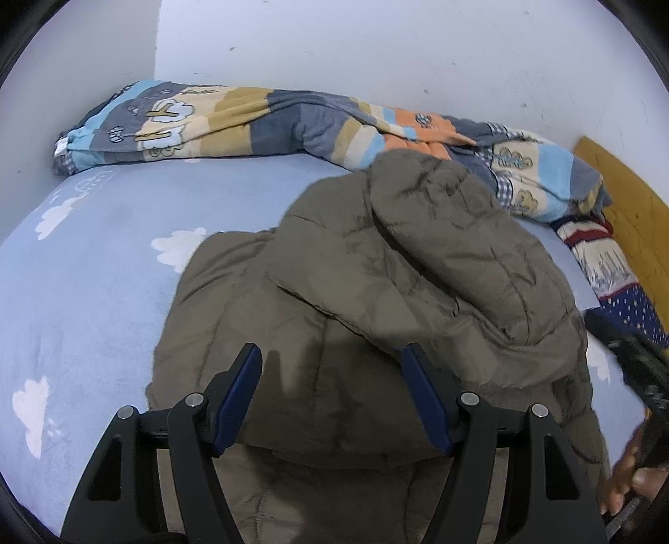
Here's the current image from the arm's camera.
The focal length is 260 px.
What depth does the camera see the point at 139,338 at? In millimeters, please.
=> 195 mm
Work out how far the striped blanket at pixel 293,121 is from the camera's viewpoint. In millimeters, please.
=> 443 mm
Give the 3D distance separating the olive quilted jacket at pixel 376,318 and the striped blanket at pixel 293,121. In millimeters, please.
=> 460 mm
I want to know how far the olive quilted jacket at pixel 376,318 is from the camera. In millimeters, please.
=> 152 mm
